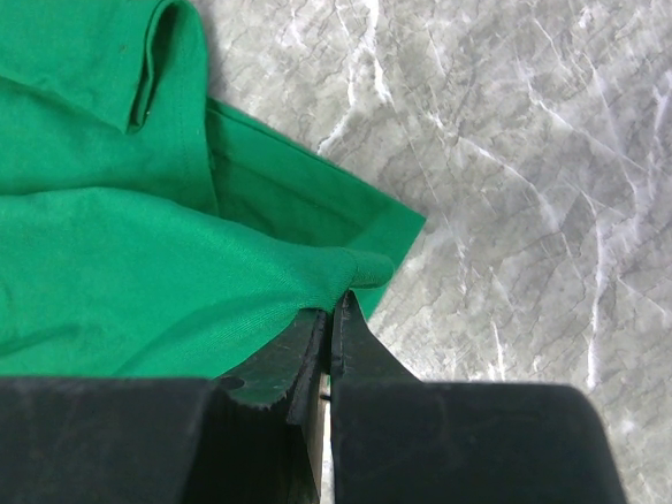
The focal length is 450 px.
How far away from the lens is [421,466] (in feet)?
0.10

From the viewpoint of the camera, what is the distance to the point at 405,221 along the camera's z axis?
0.23 meters

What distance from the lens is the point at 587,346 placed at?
0.22 m

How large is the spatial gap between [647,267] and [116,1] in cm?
29.9

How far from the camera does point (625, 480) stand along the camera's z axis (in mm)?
223

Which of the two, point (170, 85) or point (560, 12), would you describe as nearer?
point (560, 12)

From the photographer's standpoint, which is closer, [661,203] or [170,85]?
[661,203]

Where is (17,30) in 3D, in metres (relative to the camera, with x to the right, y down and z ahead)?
(-0.175, -0.122, 0.250)

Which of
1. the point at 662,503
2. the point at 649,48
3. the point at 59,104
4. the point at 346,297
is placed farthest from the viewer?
the point at 59,104

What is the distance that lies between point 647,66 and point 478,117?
7.8 centimetres

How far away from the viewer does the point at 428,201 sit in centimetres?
22.7

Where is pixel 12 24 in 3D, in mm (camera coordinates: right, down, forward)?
(-178, -125, 250)

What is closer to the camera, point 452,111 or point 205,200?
point 452,111

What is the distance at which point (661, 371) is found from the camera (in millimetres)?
214

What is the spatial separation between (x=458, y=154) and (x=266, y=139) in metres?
0.10

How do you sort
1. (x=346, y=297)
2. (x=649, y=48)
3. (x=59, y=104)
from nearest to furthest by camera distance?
1. (x=346, y=297)
2. (x=649, y=48)
3. (x=59, y=104)

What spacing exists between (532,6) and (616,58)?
46mm

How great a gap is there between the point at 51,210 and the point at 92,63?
0.266ft

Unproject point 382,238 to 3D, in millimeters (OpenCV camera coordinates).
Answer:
(24, -7, 232)

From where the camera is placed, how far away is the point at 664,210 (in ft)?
0.67

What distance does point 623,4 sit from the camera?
0.20 m

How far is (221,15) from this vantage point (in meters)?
0.24

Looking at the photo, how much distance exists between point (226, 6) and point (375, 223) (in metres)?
0.14
